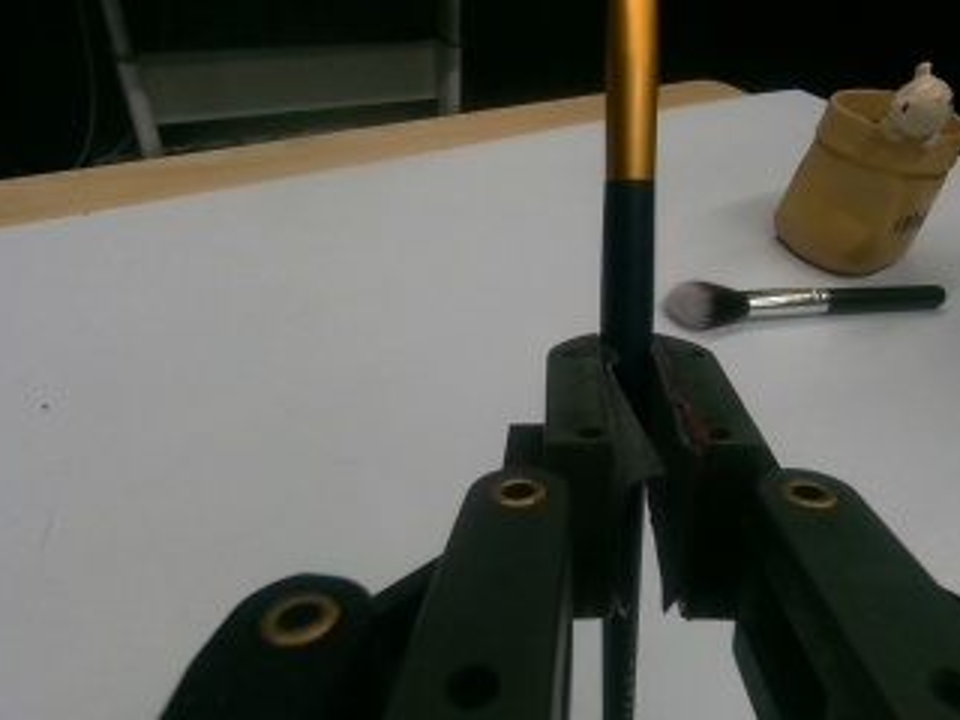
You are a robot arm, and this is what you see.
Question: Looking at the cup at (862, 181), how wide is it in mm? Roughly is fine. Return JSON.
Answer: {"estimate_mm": 69}

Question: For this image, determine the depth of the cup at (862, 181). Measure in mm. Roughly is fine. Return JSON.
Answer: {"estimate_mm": 324}

